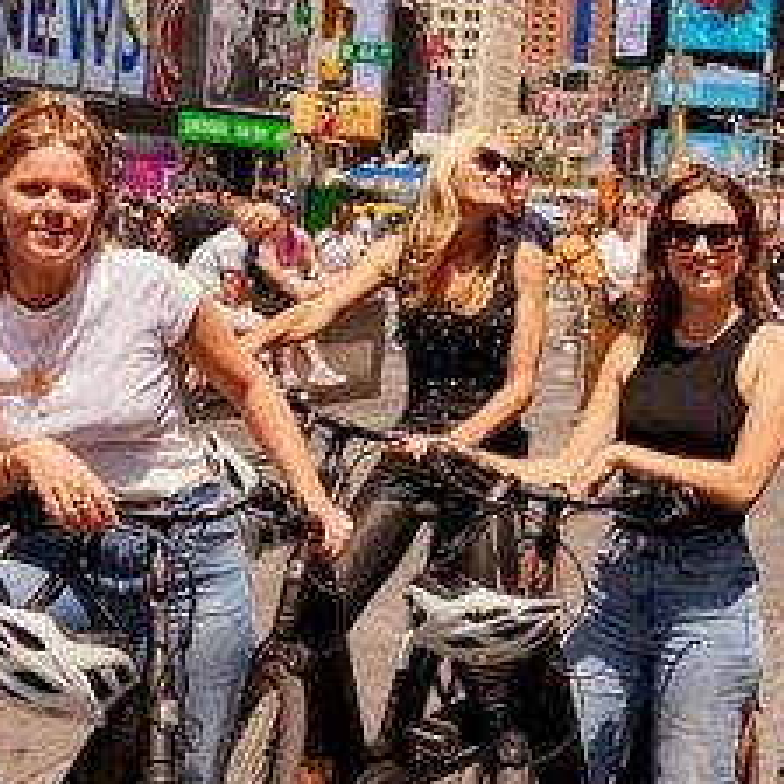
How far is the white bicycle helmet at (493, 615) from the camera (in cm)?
441.0
